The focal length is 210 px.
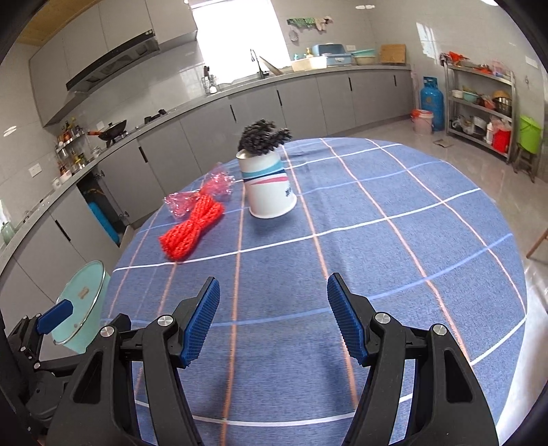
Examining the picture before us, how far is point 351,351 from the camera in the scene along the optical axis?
7.1 centimetres

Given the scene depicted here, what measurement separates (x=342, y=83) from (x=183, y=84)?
1617 mm

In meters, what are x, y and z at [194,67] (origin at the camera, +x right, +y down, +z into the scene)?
(-0.784, -1.615, 1.622)

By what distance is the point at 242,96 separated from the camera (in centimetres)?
150.0

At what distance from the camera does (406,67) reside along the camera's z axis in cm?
177.8

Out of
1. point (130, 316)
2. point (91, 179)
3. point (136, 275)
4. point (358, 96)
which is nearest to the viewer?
point (130, 316)

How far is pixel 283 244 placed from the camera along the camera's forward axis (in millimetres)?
239

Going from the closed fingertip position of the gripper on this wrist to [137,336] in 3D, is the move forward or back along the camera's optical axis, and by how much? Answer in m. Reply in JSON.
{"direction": "back", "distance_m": 0.061}

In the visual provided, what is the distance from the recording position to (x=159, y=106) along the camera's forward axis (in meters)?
1.69

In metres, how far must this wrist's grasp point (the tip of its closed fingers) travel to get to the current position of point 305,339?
0.06

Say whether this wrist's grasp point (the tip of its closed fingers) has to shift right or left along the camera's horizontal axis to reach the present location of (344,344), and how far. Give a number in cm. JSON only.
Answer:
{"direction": "right", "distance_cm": 5.4}

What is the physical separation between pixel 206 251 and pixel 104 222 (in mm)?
1707

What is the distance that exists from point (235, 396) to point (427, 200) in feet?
0.97

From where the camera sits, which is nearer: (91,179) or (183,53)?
(91,179)

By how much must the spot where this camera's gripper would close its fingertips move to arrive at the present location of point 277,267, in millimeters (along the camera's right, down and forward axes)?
(5, 7, 85)

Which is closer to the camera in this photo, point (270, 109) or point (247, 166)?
point (247, 166)

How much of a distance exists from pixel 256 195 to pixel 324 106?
1966mm

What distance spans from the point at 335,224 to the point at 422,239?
0.339ft

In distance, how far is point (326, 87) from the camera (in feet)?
5.54

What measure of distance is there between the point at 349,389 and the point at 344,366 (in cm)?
1.9

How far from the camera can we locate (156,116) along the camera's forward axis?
1.50 meters

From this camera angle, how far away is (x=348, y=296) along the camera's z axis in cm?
8.9

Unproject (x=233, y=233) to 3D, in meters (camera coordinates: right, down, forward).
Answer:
(-0.050, 0.011, 0.278)

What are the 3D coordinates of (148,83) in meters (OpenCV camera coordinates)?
(-1.243, -1.428, 1.510)

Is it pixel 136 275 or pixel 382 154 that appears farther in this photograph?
pixel 382 154

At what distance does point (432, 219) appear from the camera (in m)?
0.20

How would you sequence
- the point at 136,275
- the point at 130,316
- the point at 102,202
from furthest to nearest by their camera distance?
the point at 102,202 > the point at 136,275 > the point at 130,316
